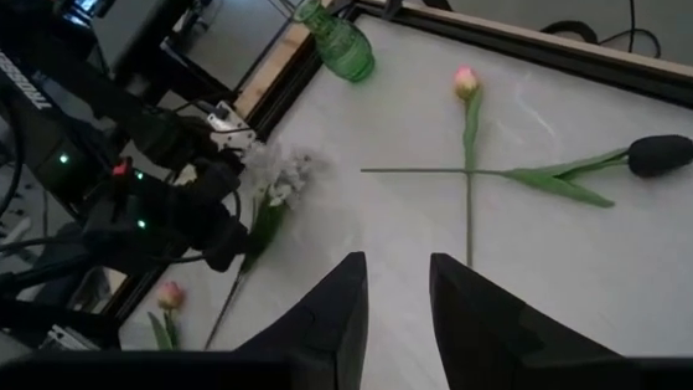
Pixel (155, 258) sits 43.1 cm from the camera.
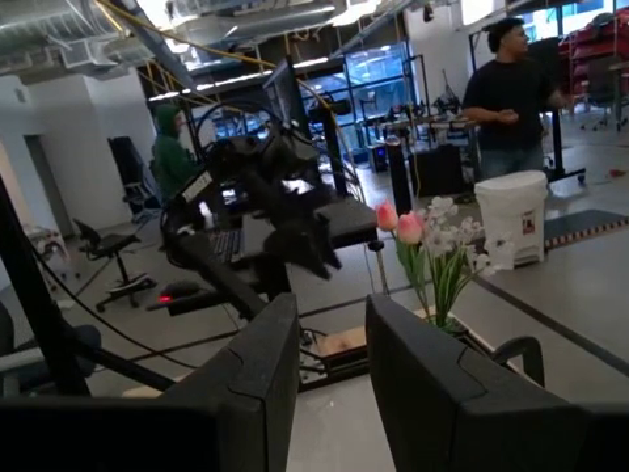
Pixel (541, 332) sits 231.5 cm from the camera.
